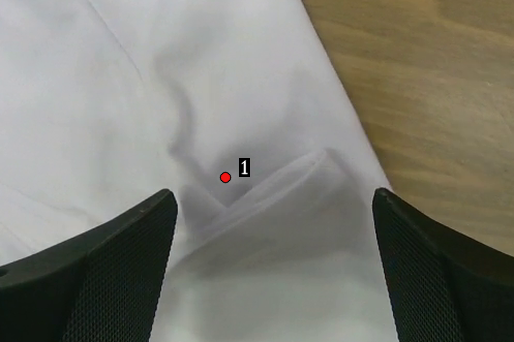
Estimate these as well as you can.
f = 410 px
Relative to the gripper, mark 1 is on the left.
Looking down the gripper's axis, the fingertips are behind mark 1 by 2 centimeters.
